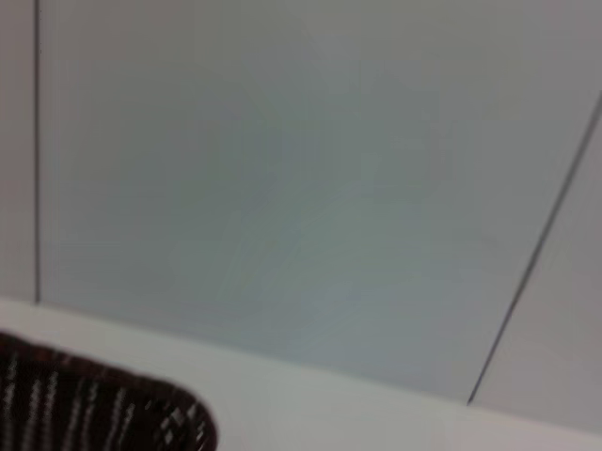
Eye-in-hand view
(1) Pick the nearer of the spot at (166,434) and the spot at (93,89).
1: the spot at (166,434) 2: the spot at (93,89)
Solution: 1
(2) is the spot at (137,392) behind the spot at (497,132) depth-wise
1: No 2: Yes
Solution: 1
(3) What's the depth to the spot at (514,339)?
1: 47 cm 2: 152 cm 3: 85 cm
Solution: 1
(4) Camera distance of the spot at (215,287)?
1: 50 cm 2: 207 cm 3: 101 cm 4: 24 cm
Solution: 1
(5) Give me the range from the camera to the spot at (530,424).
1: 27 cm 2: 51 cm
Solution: 2
